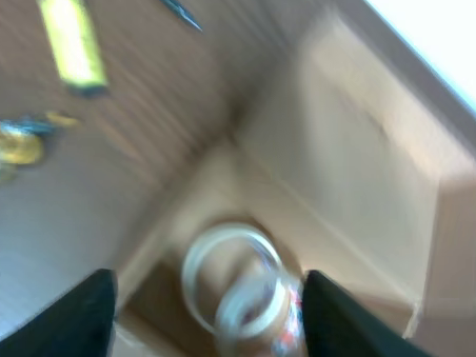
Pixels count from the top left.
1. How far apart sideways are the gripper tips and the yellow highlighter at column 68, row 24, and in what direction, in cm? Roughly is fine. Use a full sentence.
The TCP must translate sideways to align with the yellow highlighter at column 68, row 24, by 12 centimeters to the left.
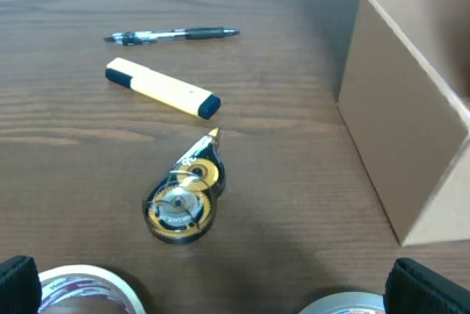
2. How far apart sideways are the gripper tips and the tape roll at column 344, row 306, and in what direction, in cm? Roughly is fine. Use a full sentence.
The TCP must translate sideways to align with the tape roll at column 344, row 306, by 7 centimeters to the right.
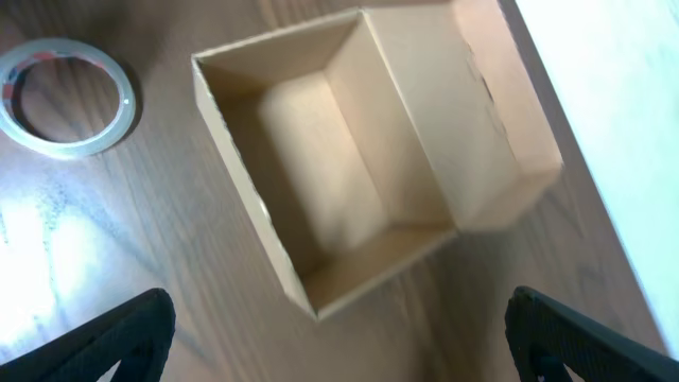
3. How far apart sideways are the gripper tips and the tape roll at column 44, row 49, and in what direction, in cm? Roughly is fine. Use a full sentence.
The TCP must translate sideways to align with the tape roll at column 44, row 49, by 24 centimeters to the left.
